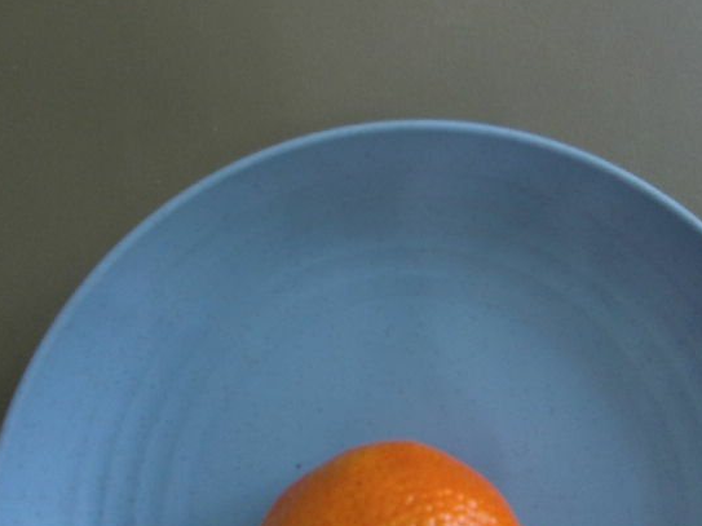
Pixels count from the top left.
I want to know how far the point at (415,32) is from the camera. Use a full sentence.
Looking through the camera, the point at (415,32) is about 19.7 cm away.
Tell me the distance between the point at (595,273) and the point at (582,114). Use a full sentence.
The real-world distance between the point at (595,273) and the point at (582,114) is approximately 5.4 cm.
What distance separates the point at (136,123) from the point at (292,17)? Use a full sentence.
The point at (292,17) lies at a distance from the point at (136,123) of about 6.2 cm.
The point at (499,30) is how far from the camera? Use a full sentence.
The point at (499,30) lies at roughly 19.7 cm from the camera.
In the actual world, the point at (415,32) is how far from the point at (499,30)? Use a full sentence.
In the real scene, the point at (415,32) and the point at (499,30) are separated by 2.8 cm, point to point.
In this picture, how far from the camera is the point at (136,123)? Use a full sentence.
Measured from the camera, the point at (136,123) is 19.3 cm away.
